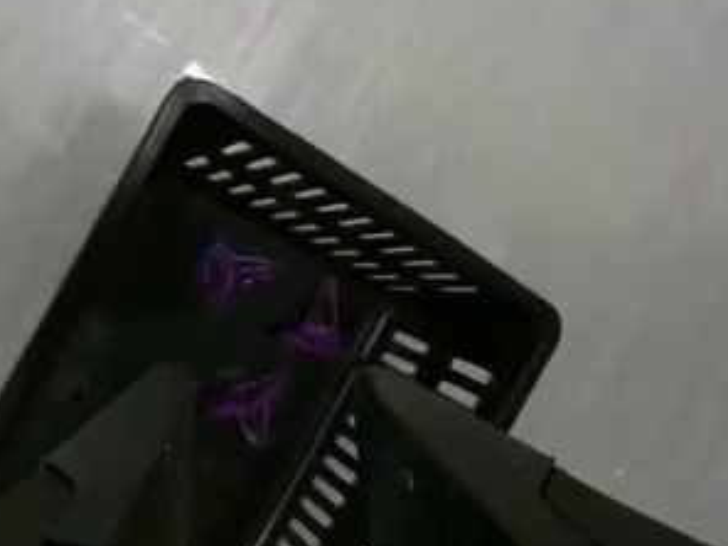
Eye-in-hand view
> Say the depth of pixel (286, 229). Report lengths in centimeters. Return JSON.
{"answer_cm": 21.6}
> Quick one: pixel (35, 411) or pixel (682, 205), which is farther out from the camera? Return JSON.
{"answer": "pixel (682, 205)"}
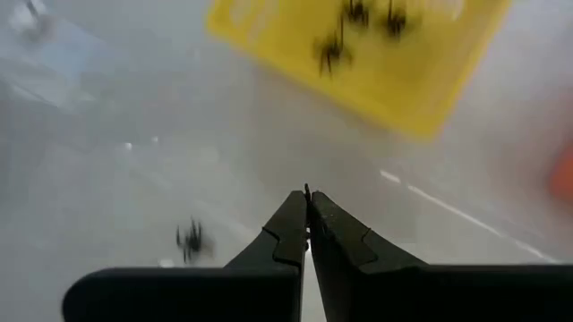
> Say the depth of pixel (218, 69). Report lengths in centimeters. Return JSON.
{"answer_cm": 23.9}
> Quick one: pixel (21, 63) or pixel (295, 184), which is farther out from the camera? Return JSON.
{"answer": "pixel (21, 63)"}
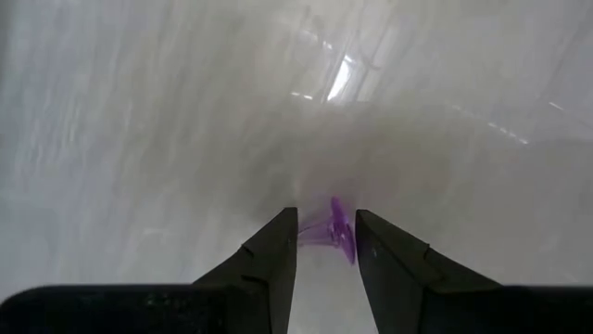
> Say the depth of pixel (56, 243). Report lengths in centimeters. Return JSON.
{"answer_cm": 9.2}
